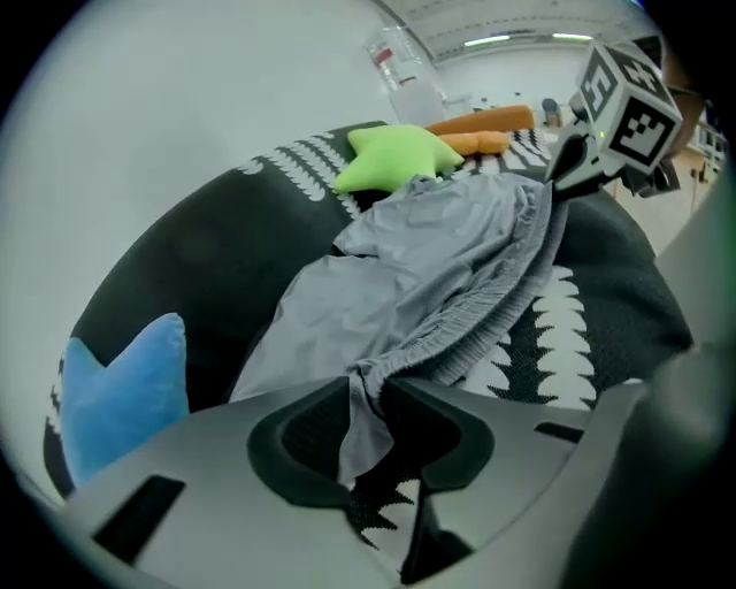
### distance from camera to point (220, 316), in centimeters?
About 21.0 cm.

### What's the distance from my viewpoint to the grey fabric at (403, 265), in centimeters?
About 22.6 cm.

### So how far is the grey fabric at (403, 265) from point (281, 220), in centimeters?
About 23.6 cm.

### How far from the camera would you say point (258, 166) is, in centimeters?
About 27.2 cm.

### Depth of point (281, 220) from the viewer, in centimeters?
About 29.0 cm.

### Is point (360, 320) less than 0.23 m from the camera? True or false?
True.

